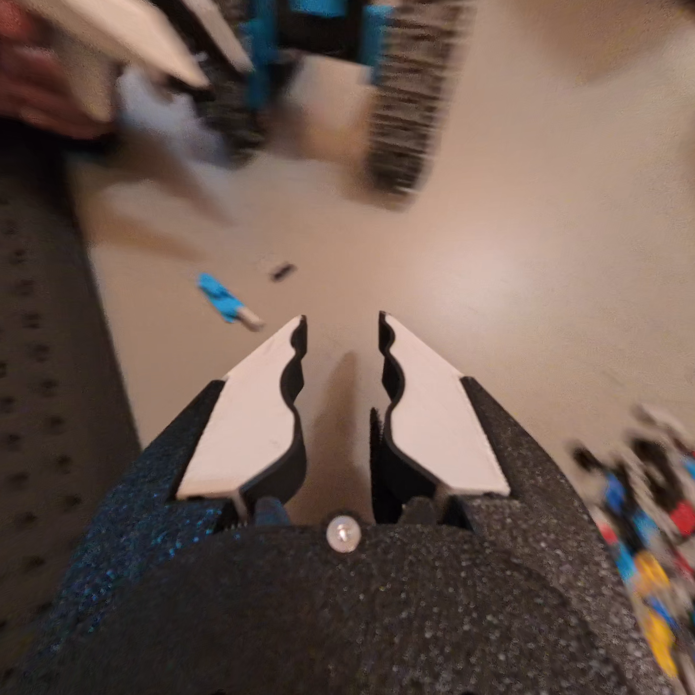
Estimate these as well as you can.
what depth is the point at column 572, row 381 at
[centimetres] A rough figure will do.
18 cm
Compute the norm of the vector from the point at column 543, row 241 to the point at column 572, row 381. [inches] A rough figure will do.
4 in
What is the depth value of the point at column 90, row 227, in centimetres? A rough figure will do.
20 cm
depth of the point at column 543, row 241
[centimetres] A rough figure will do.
20 cm
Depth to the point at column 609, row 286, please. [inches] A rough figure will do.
8 in
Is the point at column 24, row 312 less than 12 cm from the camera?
no
